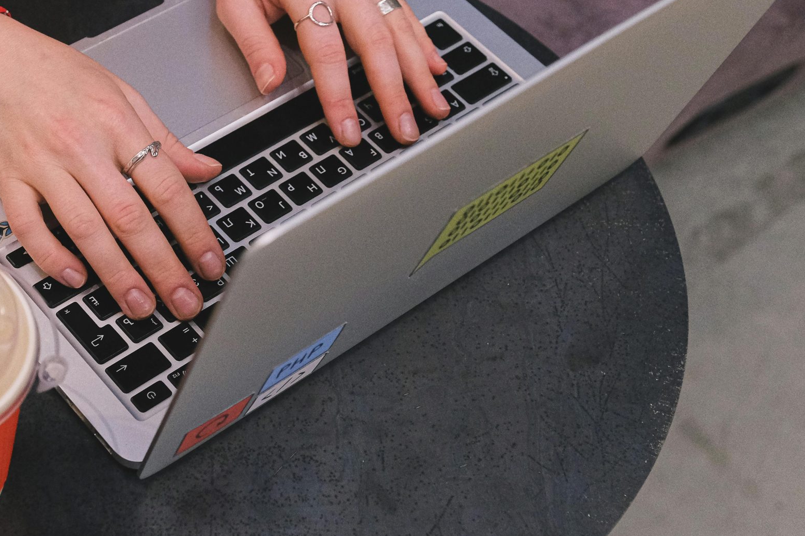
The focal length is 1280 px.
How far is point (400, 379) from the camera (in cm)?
60.2
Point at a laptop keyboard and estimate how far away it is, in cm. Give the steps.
Location: (245, 211)
Opposite edges: (82, 354), (467, 37)
Apparent size = sqrt((467 - 82)^2 + (354 - 37)^2) = 499 px
Physical size: about 24.1 cm
Distance from the camera = focal length * physical size / apparent size = 1280 * 24.1 / 499 = 61.8 cm
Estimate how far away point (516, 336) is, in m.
0.62
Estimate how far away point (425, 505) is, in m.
0.57
